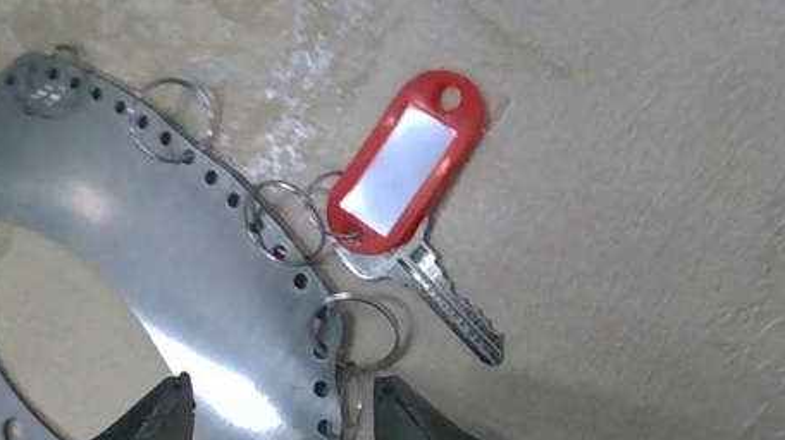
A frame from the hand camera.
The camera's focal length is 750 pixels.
1. What would a ruler say the red-tagged key is, lengthwise? A rough figure will do.
About 5 centimetres
2. Teleop here, how wide is the red-tagged key so I can set the jaws? A rough figure will do.
About 2 centimetres
3. From the camera, how far is the red-tagged key? A rough figure will do.
About 18 centimetres
